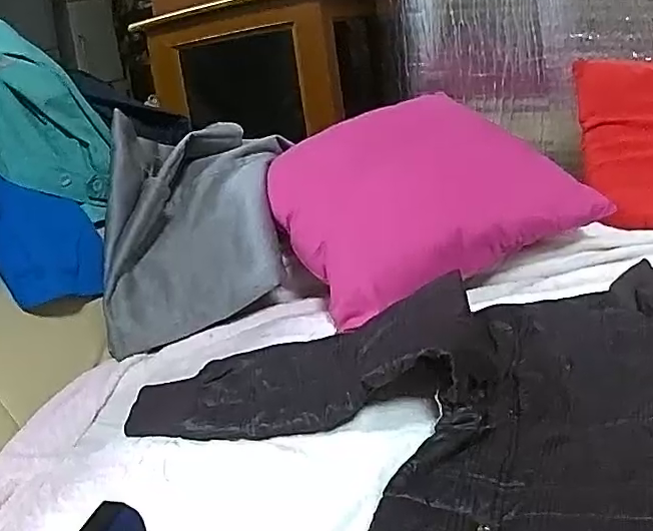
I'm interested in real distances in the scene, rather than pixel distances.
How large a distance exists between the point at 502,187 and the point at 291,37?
0.58 metres

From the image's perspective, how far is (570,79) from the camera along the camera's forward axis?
1178mm

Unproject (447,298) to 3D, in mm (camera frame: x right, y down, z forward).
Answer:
(119, 32, 599)

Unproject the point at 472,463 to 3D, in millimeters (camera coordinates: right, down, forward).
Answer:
(116, 159, 468)

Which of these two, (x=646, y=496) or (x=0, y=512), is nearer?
(x=646, y=496)

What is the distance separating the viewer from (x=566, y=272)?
2.578 ft

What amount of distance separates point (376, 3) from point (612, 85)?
52.8 centimetres

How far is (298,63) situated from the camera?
3.815 ft

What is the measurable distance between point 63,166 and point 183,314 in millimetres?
284

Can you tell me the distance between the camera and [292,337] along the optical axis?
2.520ft

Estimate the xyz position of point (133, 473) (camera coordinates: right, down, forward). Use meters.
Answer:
(-0.196, 0.200, 0.566)

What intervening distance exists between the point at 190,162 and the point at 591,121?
2.454ft

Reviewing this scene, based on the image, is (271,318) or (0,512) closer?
(0,512)

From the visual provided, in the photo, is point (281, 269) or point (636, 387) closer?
point (636, 387)

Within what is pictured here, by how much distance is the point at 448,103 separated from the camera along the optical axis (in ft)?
3.11

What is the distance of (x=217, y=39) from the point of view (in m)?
1.20

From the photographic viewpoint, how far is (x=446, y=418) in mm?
518

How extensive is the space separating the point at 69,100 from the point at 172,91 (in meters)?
0.44

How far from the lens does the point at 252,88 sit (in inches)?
48.44

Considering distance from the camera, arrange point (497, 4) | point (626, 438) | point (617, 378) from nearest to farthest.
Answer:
point (626, 438) < point (617, 378) < point (497, 4)

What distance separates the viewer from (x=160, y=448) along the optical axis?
0.59 metres

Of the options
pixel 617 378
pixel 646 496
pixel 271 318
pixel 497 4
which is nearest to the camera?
pixel 646 496

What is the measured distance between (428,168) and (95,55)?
4.63 m
